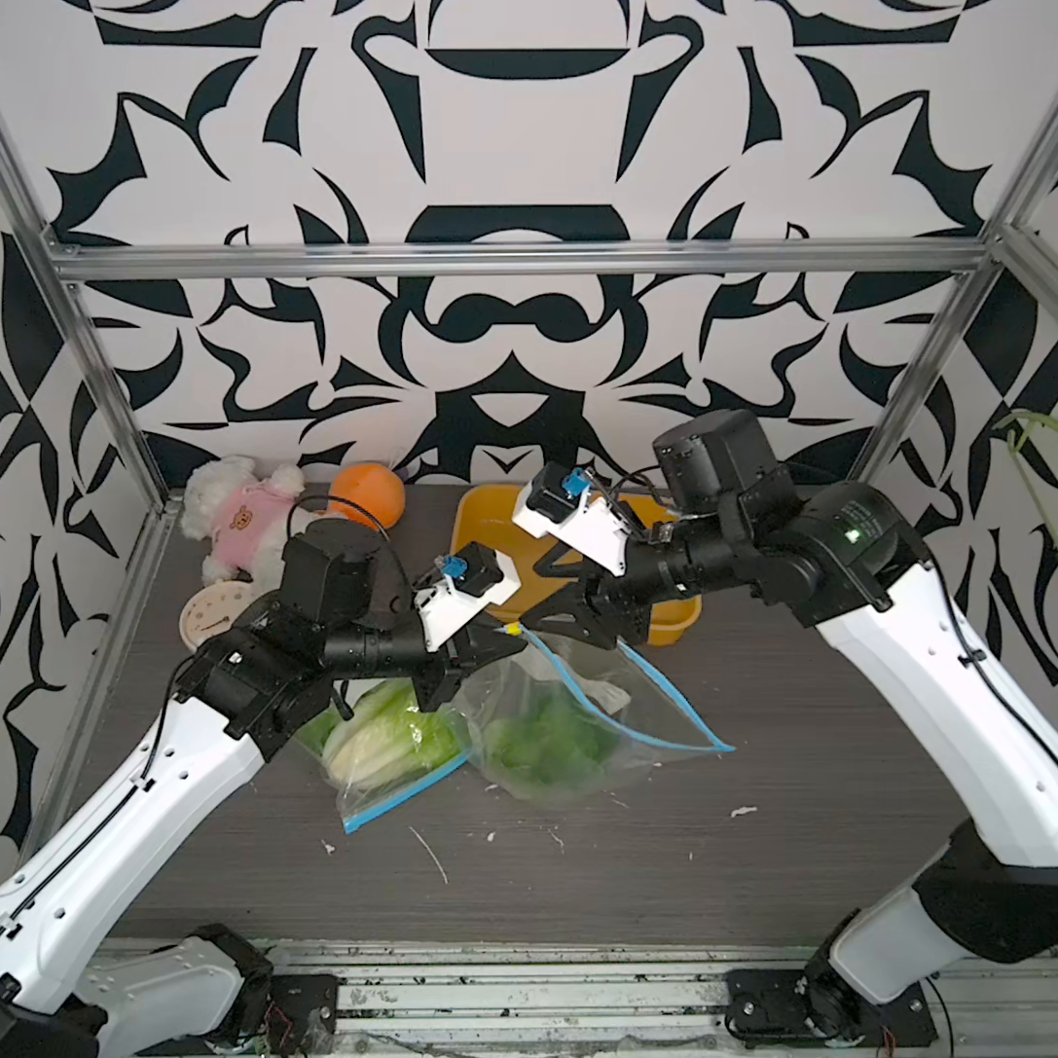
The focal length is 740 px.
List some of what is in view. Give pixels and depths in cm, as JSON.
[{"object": "white plush toy pink shirt", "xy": [229, 503], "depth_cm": 108.8}]
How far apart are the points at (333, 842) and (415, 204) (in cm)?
78.3
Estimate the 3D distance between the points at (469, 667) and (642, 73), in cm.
68.2
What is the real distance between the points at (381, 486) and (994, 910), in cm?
89.4
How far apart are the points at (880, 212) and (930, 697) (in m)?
0.773
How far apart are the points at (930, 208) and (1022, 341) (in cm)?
20.4
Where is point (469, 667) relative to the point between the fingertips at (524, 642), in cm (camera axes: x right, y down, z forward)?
-4.8, 1.1, -8.1
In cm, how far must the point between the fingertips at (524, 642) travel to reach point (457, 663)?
10.3
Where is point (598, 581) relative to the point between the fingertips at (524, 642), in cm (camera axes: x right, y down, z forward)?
4.8, -5.7, -10.5
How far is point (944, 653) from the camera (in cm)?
42.6
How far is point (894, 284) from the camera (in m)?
1.008
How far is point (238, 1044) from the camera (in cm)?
66.8
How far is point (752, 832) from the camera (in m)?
0.881
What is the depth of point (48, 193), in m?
0.898
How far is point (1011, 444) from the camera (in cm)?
90.6
